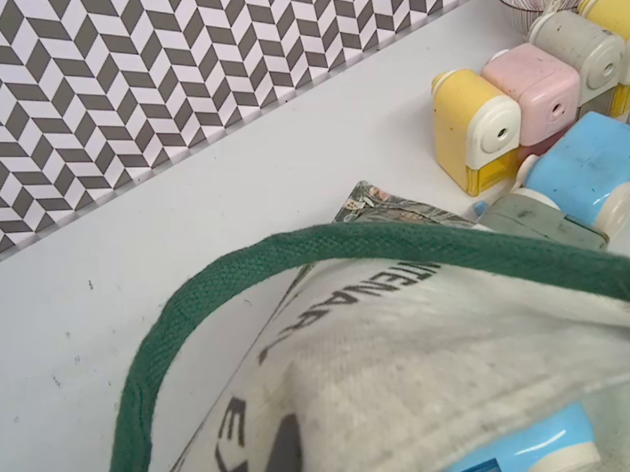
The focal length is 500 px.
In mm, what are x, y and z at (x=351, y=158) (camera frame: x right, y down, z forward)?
(41, -86, 594)

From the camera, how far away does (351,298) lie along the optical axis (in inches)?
5.09

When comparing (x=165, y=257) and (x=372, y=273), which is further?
(x=165, y=257)

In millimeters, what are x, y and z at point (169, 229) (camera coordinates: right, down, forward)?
(-167, -7, 564)

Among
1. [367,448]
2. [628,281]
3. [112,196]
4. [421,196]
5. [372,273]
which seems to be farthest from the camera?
[112,196]

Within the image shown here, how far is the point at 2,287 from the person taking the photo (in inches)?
20.62

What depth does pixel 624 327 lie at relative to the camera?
10.4cm

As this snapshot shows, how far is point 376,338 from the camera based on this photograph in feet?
0.350

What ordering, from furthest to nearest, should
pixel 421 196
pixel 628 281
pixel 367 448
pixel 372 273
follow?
pixel 421 196 → pixel 372 273 → pixel 628 281 → pixel 367 448

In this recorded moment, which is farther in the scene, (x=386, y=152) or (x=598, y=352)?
(x=386, y=152)

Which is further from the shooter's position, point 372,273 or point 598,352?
point 372,273

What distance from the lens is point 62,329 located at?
0.485m

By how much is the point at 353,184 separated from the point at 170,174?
238 millimetres

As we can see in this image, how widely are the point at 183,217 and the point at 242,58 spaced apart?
195 mm

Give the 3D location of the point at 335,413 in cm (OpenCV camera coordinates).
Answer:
(0.3, 2.7, 8.7)

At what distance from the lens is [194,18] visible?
0.534 m

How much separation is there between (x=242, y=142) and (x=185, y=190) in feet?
0.327

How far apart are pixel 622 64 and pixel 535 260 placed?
1.356ft

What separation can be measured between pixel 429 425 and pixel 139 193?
0.588 meters

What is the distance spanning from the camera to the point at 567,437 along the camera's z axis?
286 mm

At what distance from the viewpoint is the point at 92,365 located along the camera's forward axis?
0.456 meters

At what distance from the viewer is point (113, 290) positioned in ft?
1.675

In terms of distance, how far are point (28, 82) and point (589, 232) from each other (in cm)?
52.3
